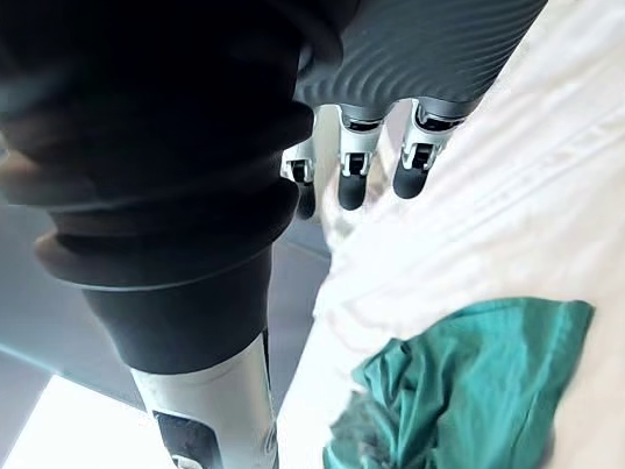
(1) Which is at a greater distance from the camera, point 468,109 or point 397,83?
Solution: Point 468,109
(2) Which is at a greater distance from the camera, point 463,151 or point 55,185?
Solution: Point 463,151
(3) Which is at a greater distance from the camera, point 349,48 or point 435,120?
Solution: Point 435,120
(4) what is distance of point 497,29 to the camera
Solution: Approx. 8.0 centimeters
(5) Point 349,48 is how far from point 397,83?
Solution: Approx. 2.2 centimeters
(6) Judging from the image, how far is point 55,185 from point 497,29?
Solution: Approx. 9.3 centimeters
